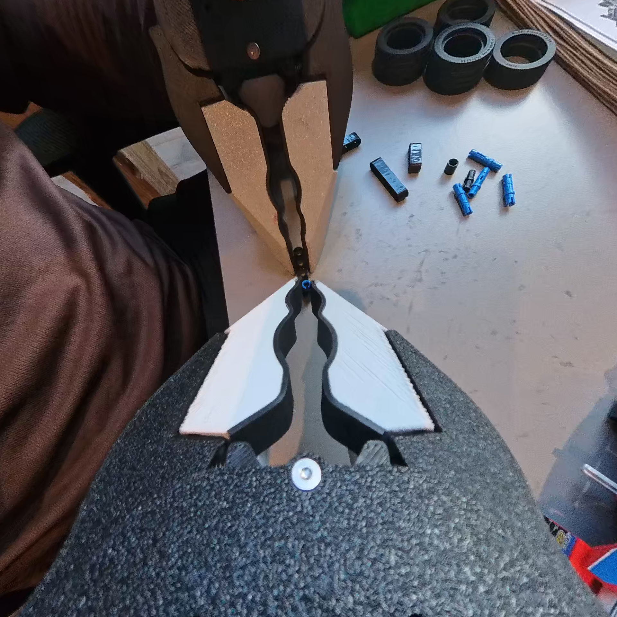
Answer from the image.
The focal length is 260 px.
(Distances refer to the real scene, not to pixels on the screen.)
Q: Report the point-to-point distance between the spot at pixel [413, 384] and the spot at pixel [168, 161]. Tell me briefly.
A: Somewhere around 1448 mm.
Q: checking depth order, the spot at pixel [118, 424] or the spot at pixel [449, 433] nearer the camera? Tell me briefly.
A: Should be the spot at pixel [449, 433].
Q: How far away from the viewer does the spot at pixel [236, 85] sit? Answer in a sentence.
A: The depth is 130 mm.
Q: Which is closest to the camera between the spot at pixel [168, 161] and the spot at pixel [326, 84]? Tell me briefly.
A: Looks like the spot at pixel [326, 84].
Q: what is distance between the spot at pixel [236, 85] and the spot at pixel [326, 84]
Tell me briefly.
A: About 45 mm, straight-line.
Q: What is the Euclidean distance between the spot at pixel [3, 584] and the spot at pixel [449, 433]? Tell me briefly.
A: Somewhere around 292 mm.
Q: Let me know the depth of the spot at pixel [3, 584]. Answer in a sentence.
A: That's 167 mm.
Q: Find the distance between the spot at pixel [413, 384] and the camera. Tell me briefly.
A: 76 mm or so.
